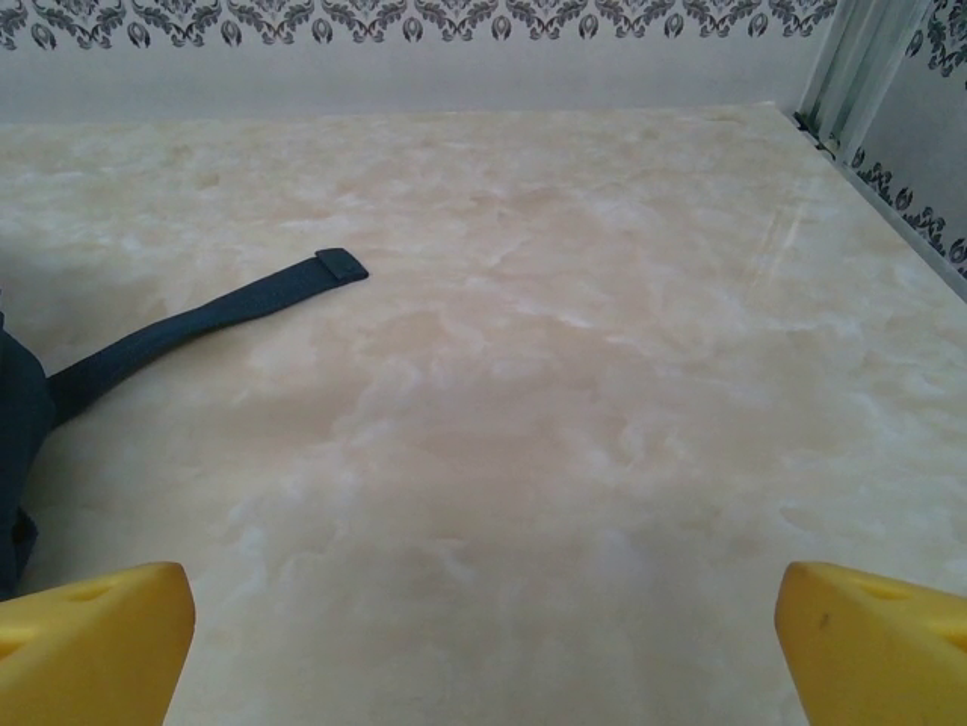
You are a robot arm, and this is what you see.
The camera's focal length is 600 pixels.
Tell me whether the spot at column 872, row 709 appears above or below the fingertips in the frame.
Below
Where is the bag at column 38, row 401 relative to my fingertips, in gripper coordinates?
Left: 145 millimetres, down: 20 millimetres and forward: 100 millimetres
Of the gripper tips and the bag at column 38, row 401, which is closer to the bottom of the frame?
The gripper tips
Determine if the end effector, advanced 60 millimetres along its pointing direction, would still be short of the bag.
Yes
